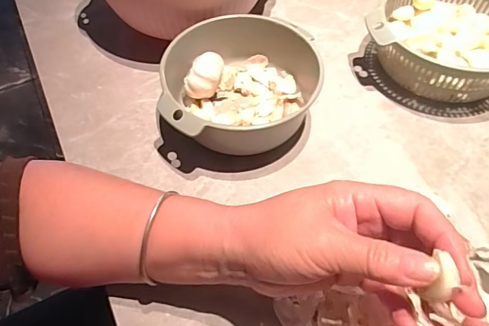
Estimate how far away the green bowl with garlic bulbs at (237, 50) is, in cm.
44.8
